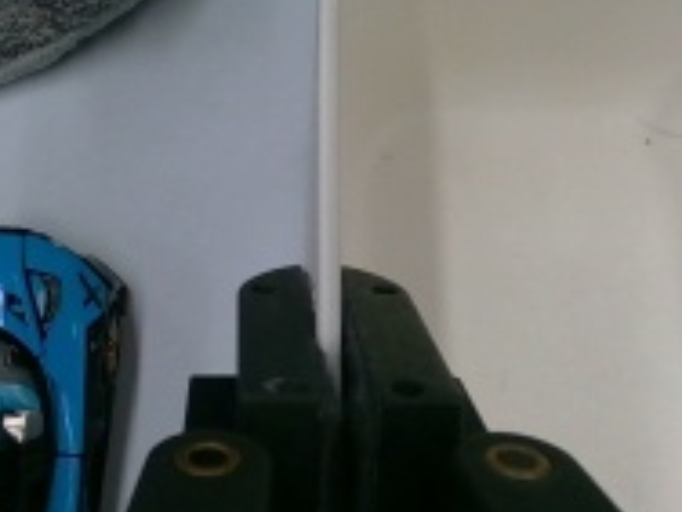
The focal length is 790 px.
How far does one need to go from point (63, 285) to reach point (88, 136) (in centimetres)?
5.8

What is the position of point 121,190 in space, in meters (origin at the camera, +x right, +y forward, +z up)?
(-0.069, 0.241, 0.020)

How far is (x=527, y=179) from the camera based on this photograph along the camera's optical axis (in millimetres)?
248

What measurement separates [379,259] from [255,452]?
0.168m

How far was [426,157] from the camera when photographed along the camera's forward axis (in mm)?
247

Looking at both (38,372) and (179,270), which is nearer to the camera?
(38,372)

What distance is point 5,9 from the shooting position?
238 mm

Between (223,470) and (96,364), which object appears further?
(96,364)

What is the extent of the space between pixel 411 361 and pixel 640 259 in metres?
0.182

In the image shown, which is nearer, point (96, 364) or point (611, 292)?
point (96, 364)

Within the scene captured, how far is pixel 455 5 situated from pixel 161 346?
5.00 inches

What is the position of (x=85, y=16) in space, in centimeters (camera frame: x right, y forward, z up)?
(-7.9, 23.5, 7.4)

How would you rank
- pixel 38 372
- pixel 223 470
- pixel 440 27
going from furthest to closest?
pixel 440 27
pixel 38 372
pixel 223 470

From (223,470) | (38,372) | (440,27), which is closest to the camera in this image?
(223,470)

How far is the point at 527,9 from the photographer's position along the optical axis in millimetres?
226

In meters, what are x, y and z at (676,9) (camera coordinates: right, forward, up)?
(0.090, 0.230, 0.067)

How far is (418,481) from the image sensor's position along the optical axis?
0.076m

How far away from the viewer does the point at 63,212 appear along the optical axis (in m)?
0.237

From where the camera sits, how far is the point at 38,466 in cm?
19.1

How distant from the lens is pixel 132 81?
0.251 m

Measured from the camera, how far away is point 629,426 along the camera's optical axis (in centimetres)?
23.1

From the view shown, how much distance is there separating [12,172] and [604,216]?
182 mm

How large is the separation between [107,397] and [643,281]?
159 mm
